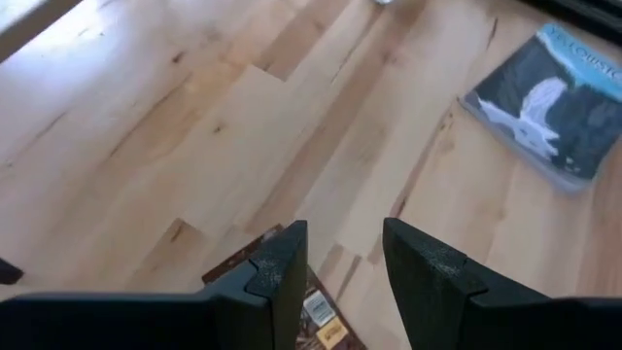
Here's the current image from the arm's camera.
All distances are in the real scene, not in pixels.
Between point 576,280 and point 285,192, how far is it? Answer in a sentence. Measured in 3D, the distance from point 285,192 to point 576,280 is 29.1 centimetres.
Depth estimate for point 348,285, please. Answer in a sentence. The depth at point 348,285 is 27.1 centimetres.
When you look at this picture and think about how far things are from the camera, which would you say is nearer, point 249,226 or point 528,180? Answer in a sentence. Out of point 249,226 and point 528,180, closest to the camera is point 249,226.
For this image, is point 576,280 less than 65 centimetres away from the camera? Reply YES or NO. YES
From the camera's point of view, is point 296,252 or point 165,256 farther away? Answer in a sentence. Between point 165,256 and point 296,252, the object deeper in the scene is point 165,256.
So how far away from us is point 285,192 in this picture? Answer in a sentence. In this image, the depth of point 285,192 is roughly 29.7 centimetres.
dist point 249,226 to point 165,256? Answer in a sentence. A straight line from point 249,226 to point 165,256 would be 7.3 centimetres long.
